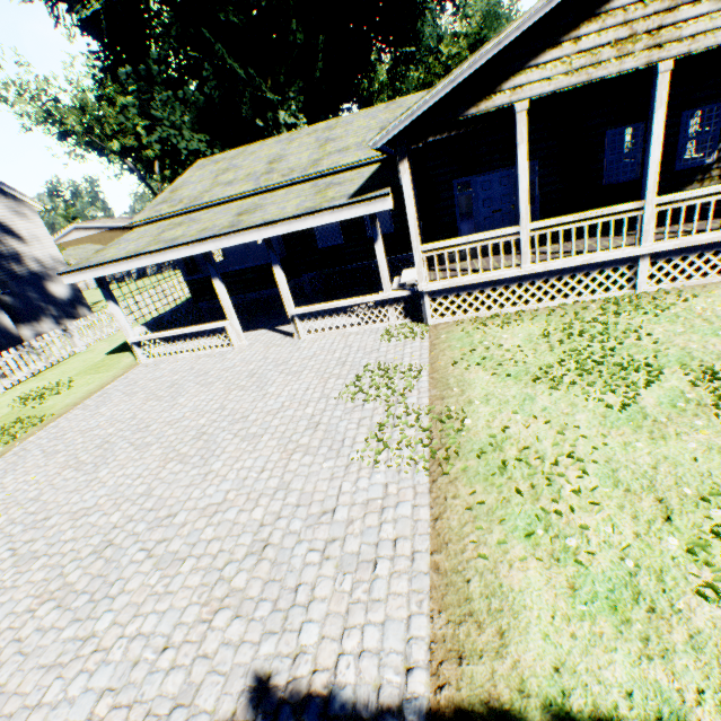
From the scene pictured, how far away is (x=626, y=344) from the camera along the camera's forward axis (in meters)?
6.79

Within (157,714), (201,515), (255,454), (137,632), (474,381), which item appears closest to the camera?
(157,714)

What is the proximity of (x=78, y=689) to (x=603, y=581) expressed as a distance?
5124 millimetres

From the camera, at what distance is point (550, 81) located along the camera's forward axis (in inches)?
281

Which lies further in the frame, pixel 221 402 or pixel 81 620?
pixel 221 402

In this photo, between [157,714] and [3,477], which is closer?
[157,714]

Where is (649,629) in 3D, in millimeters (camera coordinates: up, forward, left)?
(-2192, 2948, -2357)

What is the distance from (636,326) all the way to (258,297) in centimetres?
1229

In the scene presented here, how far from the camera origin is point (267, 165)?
14201 millimetres

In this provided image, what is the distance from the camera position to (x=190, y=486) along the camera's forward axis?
592 centimetres

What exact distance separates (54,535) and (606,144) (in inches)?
658

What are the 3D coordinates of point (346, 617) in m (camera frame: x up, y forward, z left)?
(-2.53, 3.55, 0.13)

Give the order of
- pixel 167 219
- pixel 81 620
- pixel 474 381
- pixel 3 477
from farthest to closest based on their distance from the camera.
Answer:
1. pixel 167 219
2. pixel 3 477
3. pixel 474 381
4. pixel 81 620

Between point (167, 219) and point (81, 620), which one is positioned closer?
point (81, 620)

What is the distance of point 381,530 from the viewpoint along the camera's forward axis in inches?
171

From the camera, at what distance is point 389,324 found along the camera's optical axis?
413 inches

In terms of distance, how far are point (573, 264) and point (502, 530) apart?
697 cm

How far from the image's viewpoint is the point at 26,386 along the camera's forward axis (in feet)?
43.8

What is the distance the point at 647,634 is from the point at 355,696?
2420mm

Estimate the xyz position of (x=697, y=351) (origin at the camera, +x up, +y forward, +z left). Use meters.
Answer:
(0.15, 6.11, -5.70)

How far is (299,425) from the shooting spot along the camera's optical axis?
6.82 m

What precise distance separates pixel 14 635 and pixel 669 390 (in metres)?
9.16

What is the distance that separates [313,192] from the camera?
10.7 meters
